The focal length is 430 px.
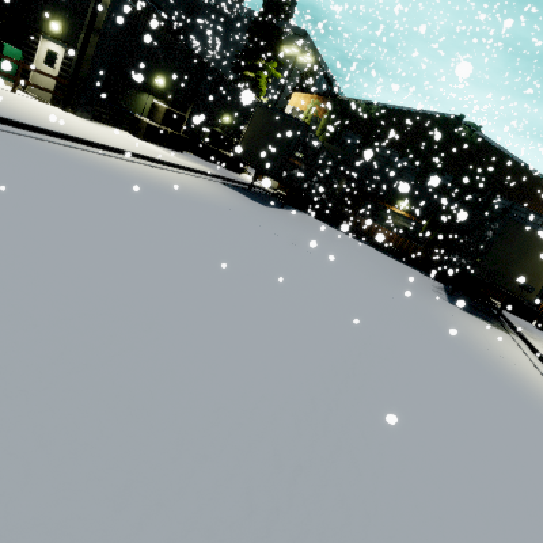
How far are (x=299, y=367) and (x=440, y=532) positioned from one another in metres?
2.34

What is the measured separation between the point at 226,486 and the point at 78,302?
8.35 feet

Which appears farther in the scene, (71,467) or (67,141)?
(67,141)

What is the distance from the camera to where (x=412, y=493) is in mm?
4162

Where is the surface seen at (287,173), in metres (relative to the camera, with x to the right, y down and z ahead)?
(0.70, -4.84, 21.68)

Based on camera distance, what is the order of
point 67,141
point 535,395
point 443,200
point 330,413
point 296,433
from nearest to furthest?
point 296,433 → point 330,413 → point 443,200 → point 535,395 → point 67,141

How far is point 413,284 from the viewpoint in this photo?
63.5ft

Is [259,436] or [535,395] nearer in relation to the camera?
[259,436]

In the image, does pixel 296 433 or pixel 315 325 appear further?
pixel 315 325

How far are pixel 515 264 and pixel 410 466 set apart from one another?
1597 centimetres

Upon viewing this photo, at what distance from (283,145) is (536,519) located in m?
18.2

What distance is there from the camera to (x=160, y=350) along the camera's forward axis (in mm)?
4372

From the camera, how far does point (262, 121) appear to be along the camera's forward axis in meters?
21.0

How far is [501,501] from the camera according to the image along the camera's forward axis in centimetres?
486

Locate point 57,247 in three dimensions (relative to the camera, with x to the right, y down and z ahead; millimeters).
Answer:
(-2806, -309, 5500)

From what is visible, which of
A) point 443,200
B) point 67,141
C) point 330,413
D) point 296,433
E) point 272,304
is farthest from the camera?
point 67,141

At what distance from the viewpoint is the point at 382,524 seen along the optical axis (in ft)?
11.6

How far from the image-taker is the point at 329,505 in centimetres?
343

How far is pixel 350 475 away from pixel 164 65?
22.1m

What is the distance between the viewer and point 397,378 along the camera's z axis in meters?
7.02

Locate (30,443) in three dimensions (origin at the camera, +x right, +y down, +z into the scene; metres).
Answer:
(-1.53, 1.09, 2.61)

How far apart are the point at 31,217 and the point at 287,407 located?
450cm

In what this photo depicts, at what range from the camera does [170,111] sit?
21.8 meters
